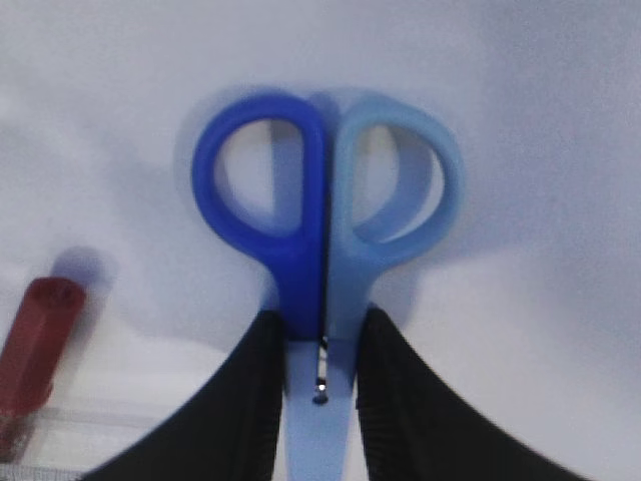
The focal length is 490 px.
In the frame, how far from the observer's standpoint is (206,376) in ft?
0.418

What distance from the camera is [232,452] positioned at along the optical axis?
66 millimetres

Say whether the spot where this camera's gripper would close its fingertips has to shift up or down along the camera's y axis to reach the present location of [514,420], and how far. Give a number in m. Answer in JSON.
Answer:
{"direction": "down", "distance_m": 0.030}

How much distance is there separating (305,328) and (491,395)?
59 millimetres

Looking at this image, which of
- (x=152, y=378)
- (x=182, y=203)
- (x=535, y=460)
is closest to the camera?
(x=535, y=460)

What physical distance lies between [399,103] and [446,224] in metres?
0.027

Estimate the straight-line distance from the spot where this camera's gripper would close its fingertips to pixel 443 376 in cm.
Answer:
3.7

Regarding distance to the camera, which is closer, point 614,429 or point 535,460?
point 535,460

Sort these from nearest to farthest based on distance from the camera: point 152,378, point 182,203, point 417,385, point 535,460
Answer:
point 535,460, point 417,385, point 182,203, point 152,378

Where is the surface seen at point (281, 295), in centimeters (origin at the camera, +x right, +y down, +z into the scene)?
(-0.9, 1.6, 10.6)

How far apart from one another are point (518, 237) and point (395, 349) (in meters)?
0.039

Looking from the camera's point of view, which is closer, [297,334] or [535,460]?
[535,460]

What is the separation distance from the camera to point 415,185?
0.330ft

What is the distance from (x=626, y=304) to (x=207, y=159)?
103 millimetres

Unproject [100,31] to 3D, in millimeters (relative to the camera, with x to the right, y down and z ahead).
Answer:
(-39, -34, 88)

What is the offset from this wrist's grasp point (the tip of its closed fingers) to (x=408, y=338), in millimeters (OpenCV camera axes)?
(23, 4, 2)

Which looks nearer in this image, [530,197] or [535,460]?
[535,460]

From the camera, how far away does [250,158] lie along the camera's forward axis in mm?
98

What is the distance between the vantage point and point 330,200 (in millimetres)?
100

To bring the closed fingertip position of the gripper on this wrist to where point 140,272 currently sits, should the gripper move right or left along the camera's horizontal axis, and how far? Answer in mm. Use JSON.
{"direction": "left", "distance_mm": 40}

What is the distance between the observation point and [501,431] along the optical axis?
0.071 meters

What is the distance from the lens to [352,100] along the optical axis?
9.5 centimetres

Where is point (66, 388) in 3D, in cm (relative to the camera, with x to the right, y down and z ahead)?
(-6.6, 4.3, 12.8)

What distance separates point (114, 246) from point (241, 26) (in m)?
0.055

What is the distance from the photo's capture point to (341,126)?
0.092 metres

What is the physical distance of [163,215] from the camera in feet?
0.346

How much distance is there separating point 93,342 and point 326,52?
0.089 metres
